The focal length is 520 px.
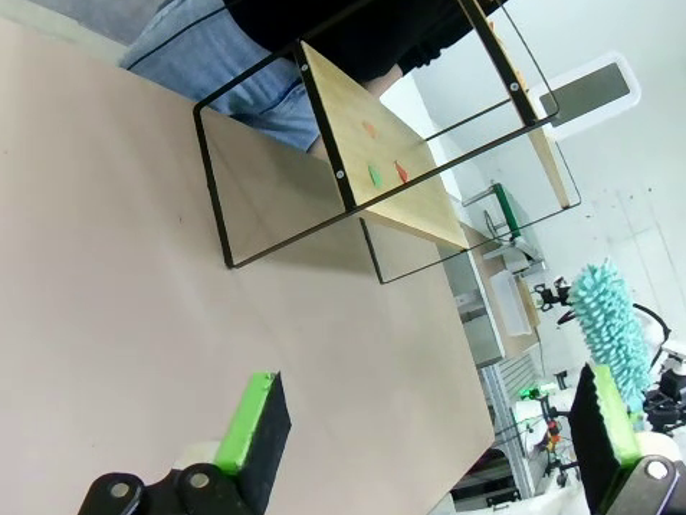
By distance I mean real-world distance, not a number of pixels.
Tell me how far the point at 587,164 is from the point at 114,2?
2.937m

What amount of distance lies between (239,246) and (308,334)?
14.7 centimetres

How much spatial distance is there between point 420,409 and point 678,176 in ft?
9.658

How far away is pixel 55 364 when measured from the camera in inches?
12.85

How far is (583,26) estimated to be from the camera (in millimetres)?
2415

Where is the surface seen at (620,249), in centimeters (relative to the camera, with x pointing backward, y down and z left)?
(-301.8, -3.5, -178.0)

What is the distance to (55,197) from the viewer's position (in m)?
0.376

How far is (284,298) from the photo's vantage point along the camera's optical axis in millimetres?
631

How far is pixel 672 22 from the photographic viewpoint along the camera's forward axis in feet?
7.965

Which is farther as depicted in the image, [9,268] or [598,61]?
[598,61]

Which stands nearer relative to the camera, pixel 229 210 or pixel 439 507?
pixel 229 210

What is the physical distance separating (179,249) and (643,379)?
31.30 inches

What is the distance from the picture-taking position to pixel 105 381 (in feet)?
1.189

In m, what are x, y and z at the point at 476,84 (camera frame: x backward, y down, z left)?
(-2.678, -0.934, -0.742)

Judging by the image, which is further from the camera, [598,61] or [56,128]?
[598,61]

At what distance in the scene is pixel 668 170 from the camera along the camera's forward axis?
9.510 feet

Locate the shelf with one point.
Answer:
(416, 157)

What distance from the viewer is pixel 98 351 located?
366 millimetres
